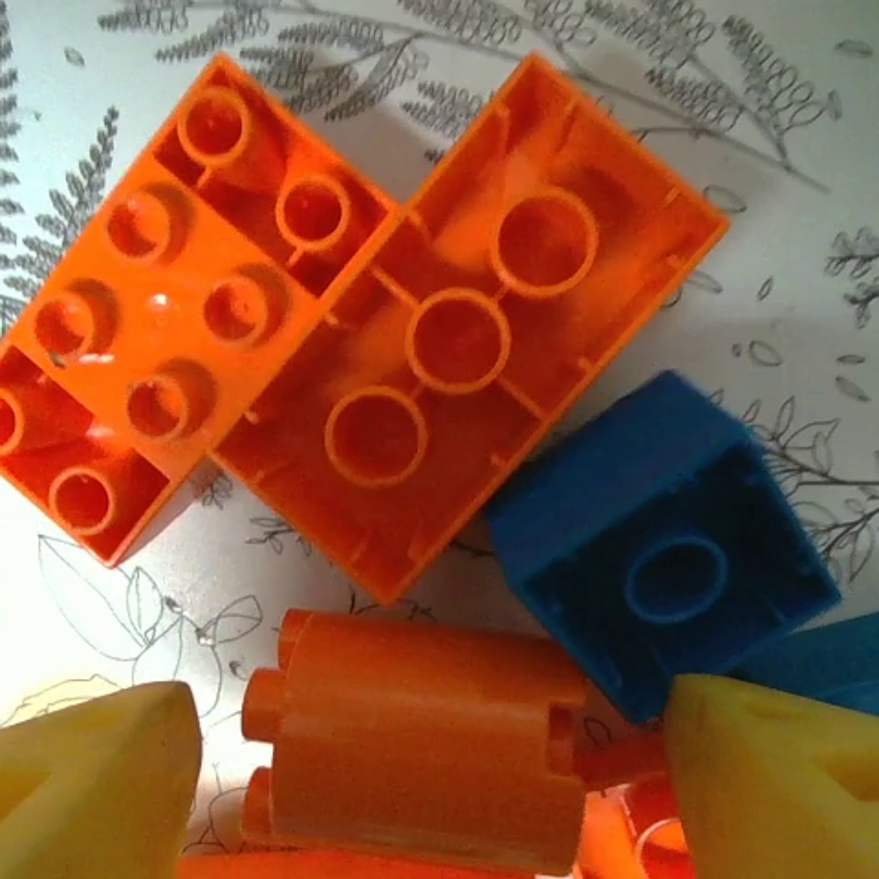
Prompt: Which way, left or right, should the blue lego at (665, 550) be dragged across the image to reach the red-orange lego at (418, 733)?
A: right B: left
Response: B

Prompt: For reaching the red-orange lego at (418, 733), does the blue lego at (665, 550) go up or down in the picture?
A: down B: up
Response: A

